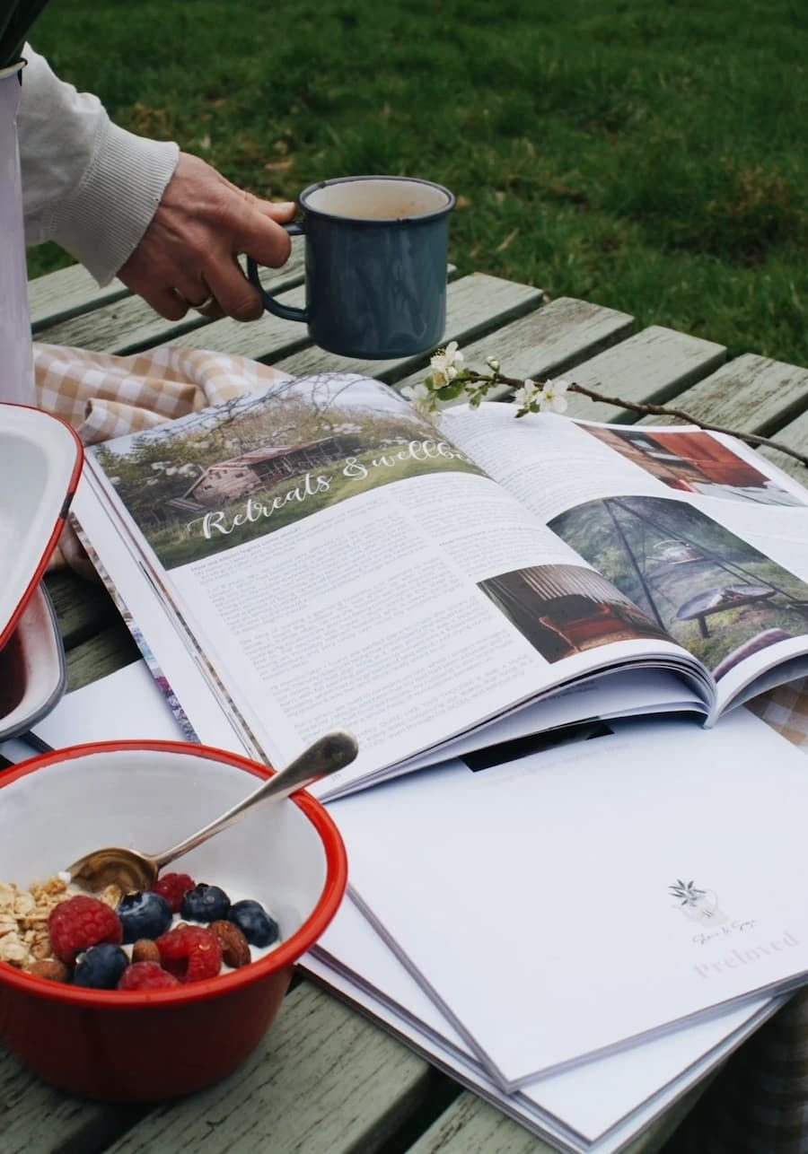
Q: Compute the depth of the magazine page @ x=356, y=568 in camera coordinates.
A: The camera is 34.8 inches from the magazine page @ x=356, y=568.
Q: Would the magazine page @ x=356, y=568 make it through a 3.1 inches-wide passage? (yes/no)
A: no
Q: gripper aperture needed for the blue enamel mug?
A: 3.9 inches wide.
Q: Which is the more distant of the blue enamel mug and the raspberry @ x=82, y=927?
A: The blue enamel mug.
Q: Please work out how wide the raspberry @ x=82, y=927 is.
A: 0.7 inches, roughly.
Q: Find the distance between the ribbed cuff and the camera.
A: It's roughly 42.2 inches from the lens.
